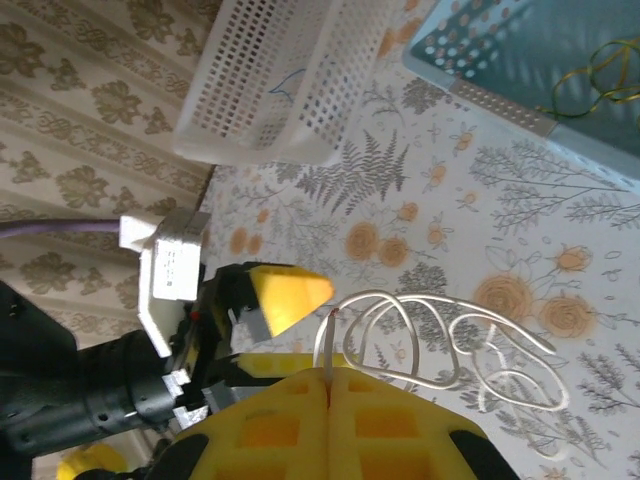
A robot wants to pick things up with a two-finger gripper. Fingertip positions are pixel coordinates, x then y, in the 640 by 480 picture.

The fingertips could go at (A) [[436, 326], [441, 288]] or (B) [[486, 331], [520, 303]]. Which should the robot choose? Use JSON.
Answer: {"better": "B", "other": "slips"}

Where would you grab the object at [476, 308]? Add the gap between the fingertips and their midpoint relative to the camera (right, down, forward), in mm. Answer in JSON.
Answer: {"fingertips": [[489, 335], [494, 293]], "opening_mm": 30, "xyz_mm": [120, 53, 277]}

